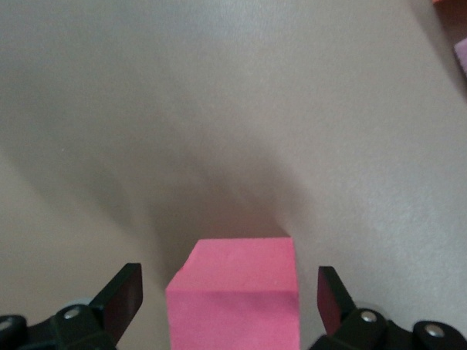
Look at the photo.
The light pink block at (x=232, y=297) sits 3.9cm from the gripper's fingertips.
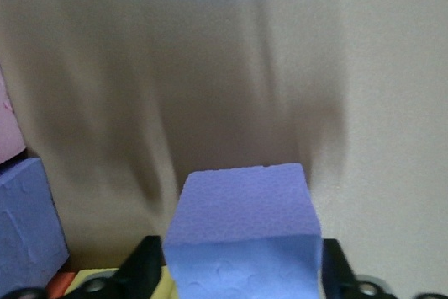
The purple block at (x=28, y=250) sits 10.3cm from the gripper's fingertips.
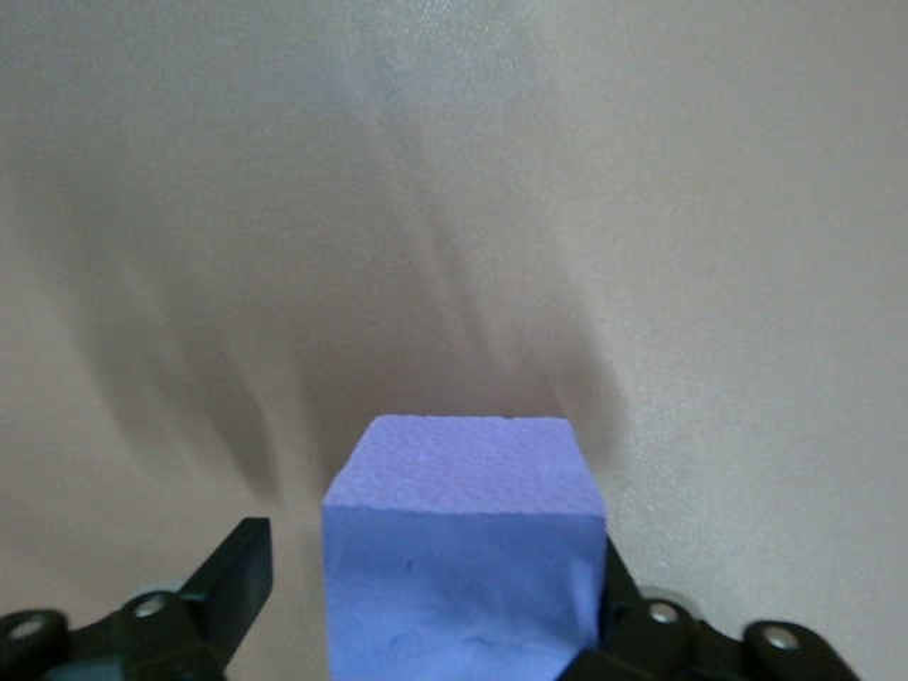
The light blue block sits 6.6cm from the gripper's fingertips.
